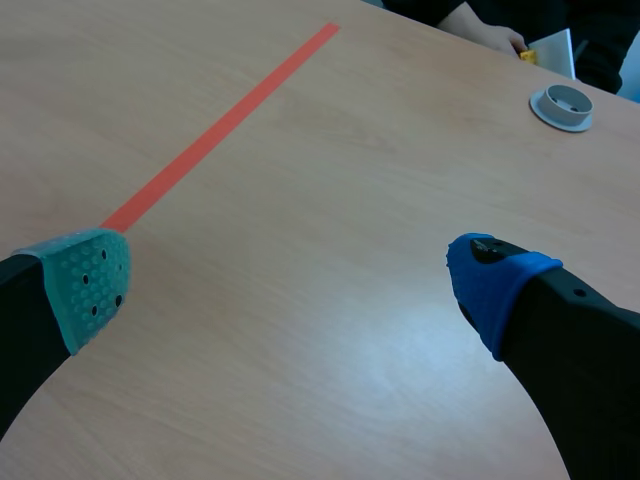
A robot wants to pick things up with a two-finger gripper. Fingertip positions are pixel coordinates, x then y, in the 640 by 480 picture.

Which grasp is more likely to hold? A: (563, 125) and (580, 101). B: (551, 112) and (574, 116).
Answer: A

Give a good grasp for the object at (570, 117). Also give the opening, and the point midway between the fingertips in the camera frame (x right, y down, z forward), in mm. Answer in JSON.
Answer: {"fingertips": [[532, 93], [592, 125]], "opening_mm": 82, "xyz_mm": [299, -164, 492]}

